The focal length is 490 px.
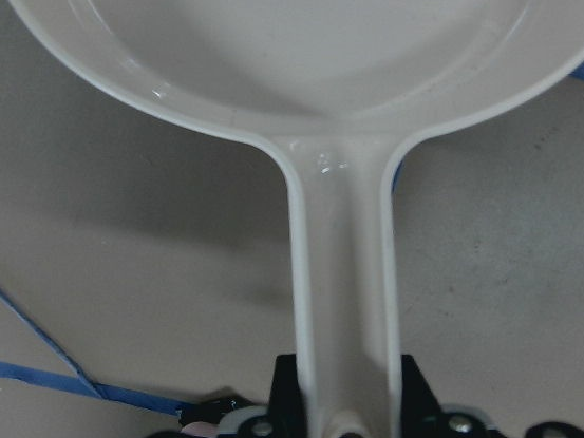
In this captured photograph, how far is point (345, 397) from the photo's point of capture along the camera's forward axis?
13.7cm

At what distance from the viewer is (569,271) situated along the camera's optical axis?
278 mm

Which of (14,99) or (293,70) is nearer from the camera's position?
(293,70)

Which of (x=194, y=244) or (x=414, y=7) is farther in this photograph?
(x=194, y=244)

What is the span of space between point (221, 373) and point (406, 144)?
19.8cm

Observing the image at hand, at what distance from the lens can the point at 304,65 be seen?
185mm

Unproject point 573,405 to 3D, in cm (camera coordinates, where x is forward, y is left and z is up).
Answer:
(30.1, -17.5, -11.6)

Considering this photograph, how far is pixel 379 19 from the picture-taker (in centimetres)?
18.5

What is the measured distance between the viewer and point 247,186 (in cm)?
26.0

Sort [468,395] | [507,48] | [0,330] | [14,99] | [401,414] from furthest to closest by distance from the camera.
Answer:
[468,395], [0,330], [14,99], [507,48], [401,414]

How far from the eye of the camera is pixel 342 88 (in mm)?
185

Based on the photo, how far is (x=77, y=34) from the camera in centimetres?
16.4

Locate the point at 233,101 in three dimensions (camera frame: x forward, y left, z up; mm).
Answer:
(181, 21, 43)

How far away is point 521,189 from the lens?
265 mm

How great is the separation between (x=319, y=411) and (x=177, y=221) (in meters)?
0.155

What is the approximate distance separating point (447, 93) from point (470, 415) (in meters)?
0.111

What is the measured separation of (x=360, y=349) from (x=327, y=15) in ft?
0.403

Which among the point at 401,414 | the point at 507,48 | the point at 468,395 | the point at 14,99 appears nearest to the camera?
the point at 401,414

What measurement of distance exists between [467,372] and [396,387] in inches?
7.25

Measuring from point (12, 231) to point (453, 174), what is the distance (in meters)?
0.235

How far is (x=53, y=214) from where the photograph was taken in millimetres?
263

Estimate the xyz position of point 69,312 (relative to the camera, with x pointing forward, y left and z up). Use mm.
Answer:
(278, 123, -52)

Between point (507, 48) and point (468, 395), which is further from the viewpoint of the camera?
point (468, 395)
